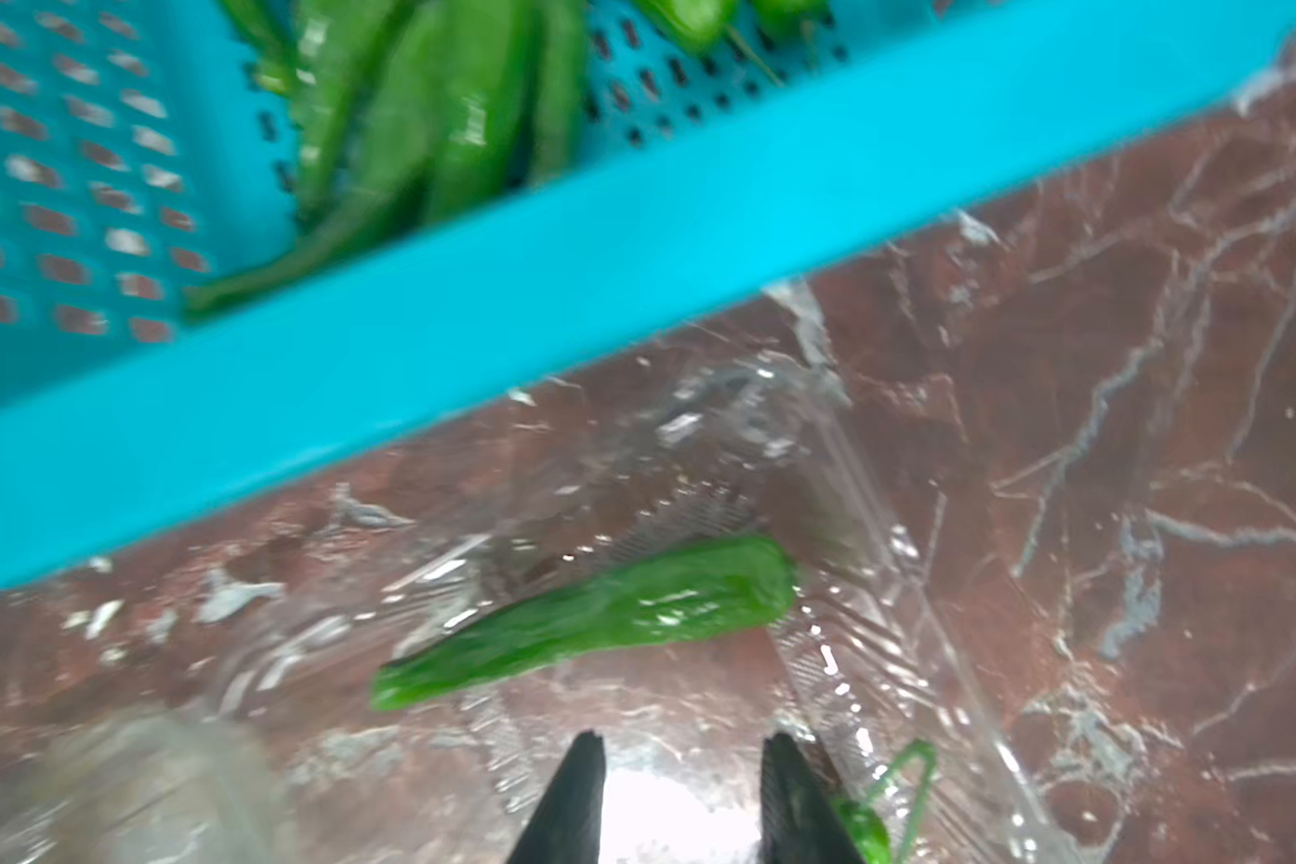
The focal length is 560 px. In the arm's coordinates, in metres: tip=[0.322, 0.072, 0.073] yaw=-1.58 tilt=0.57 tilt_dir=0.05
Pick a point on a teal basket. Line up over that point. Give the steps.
Teal basket: pixel (94, 133)
Where the gripper would land: (690, 663)
Gap right in the picture ~ -0.143 m
Gap up in the picture ~ 0.122 m
Picture right, in the arm's axes = (cos(yaw), sin(yaw)) = (cos(-1.58), sin(-1.58)) = (-0.009, -1.000)
Picture up, in the arm's axes = (-sin(yaw), cos(yaw)) = (1.000, -0.009)
Move = gap right * picture right + gap up * picture up = -0.143 * (-0.009, -1.000) + 0.122 * (1.000, -0.009) = (0.123, 0.142) m
Goal = tip + move = (0.322, 0.072) + (0.123, 0.142) = (0.445, 0.214) m
Length of the move = sqrt(0.123**2 + 0.142**2) = 0.188 m
Lined up before the move (within 0.02 m)? 0.188 >= 0.02, so no
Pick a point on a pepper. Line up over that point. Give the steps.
Pepper: pixel (712, 588)
Where the gripper would land: (690, 663)
Gap right in the picture ~ 0.006 m
Gap up in the picture ~ 0.022 m
Picture right, in the arm's axes = (cos(yaw), sin(yaw)) = (cos(-1.58), sin(-1.58)) = (-0.009, -1.000)
Picture up, in the arm's axes = (-sin(yaw), cos(yaw)) = (1.000, -0.009)
Move = gap right * picture right + gap up * picture up = 0.006 * (-0.009, -1.000) + 0.022 * (1.000, -0.009) = (0.022, -0.006) m
Goal = tip + move = (0.322, 0.072) + (0.022, -0.006) = (0.344, 0.066) m
Length of the move = sqrt(0.022**2 + (-0.006)**2) = 0.023 m
Lined up before the move (within 0.02 m)? 0.023 >= 0.02, so no
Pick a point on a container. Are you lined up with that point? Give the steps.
Container: pixel (414, 788)
Where the gripper would land: (690, 663)
Gap right in the picture ~ -0.078 m
Gap up in the picture ~ -0.034 m
Picture right, in the arm's axes = (cos(yaw), sin(yaw)) = (cos(-1.58), sin(-1.58)) = (-0.009, -1.000)
Picture up, in the arm's axes = (-sin(yaw), cos(yaw)) = (1.000, -0.009)
Move = gap right * picture right + gap up * picture up = -0.078 * (-0.009, -1.000) + (-0.034) * (1.000, -0.009) = (-0.033, 0.078) m
Goal = tip + move = (0.322, 0.072) + (-0.033, 0.078) = (0.289, 0.150) m
Length of the move = sqrt((-0.033)**2 + 0.078**2) = 0.085 m
Lined up (within 0.02 m)? 0.085 >= 0.02, so no
